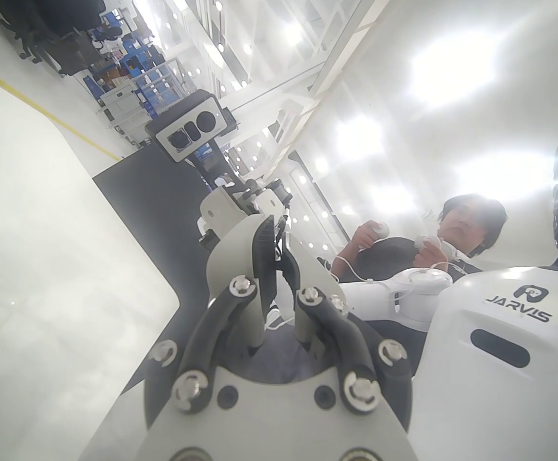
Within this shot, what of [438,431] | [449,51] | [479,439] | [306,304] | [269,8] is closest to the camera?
[306,304]

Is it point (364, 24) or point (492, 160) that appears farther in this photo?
point (364, 24)

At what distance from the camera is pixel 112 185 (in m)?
0.837

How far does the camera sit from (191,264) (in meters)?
0.842

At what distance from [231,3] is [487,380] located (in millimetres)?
7022

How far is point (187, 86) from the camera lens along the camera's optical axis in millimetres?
5672

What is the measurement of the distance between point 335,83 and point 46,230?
5.127 metres

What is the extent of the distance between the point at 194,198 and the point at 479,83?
3.579 m

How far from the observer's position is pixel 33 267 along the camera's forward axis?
26.8cm

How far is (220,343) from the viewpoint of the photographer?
0.241 ft

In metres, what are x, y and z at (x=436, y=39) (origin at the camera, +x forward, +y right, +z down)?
(2.669, 1.943, -2.355)

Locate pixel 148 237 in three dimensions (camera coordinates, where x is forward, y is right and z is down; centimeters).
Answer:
(82.9, -47.7, 2.4)

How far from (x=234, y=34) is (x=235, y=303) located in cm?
717.9

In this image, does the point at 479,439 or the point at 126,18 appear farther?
the point at 126,18

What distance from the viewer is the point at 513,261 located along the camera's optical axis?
3.205 meters

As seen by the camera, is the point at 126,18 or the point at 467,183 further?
the point at 126,18

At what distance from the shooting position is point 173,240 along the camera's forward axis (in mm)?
844

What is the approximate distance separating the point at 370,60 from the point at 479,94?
1717mm

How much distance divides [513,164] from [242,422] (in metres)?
4.058

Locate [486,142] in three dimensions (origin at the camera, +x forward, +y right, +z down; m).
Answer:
(2.843, 2.703, -1.150)

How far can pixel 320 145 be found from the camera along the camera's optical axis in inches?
224.71

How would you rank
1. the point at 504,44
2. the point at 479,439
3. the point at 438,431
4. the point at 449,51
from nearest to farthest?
1. the point at 479,439
2. the point at 438,431
3. the point at 504,44
4. the point at 449,51

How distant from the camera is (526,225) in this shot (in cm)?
285.9
